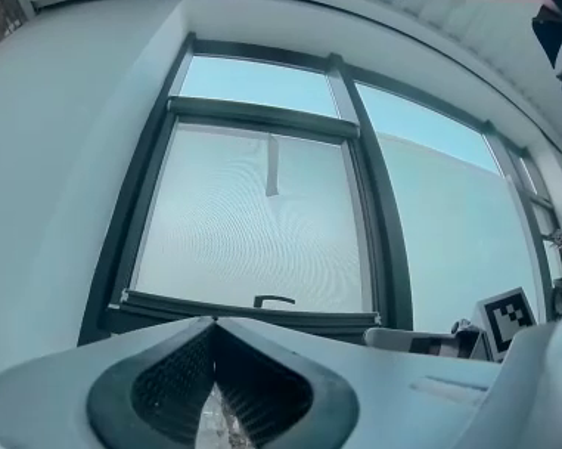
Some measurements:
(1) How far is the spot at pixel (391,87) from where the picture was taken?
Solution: Estimated at 1389 millimetres.
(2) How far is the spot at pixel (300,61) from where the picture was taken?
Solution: Estimated at 1225 millimetres.
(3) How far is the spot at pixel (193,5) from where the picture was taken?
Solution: Estimated at 830 millimetres.
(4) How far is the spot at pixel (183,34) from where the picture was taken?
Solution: Estimated at 877 millimetres.
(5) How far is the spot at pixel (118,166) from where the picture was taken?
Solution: Estimated at 505 millimetres.
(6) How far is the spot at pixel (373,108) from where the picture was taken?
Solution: Estimated at 1254 millimetres.
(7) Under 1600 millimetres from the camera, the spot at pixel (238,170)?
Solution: Yes.
